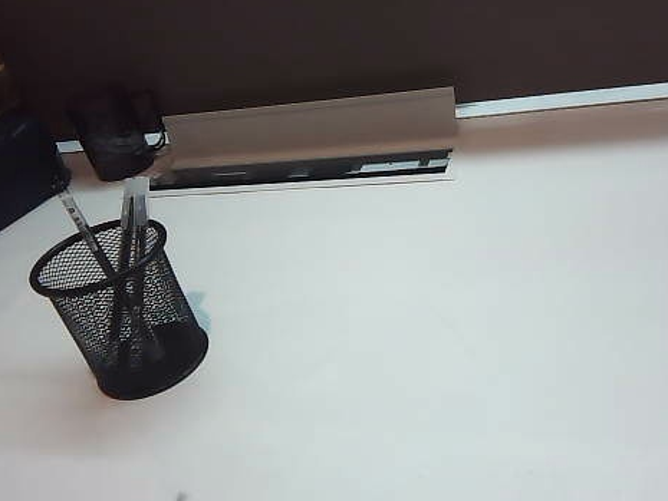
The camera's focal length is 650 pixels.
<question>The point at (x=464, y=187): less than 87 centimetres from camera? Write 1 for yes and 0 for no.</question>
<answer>1</answer>
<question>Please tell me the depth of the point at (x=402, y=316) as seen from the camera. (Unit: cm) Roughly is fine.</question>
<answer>47 centimetres</answer>
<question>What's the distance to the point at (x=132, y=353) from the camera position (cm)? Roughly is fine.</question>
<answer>45 centimetres</answer>
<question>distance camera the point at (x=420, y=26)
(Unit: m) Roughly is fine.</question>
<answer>0.71 metres</answer>
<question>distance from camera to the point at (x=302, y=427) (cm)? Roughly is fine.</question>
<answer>40 centimetres</answer>
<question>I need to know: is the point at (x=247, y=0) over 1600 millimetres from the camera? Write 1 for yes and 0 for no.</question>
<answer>0</answer>
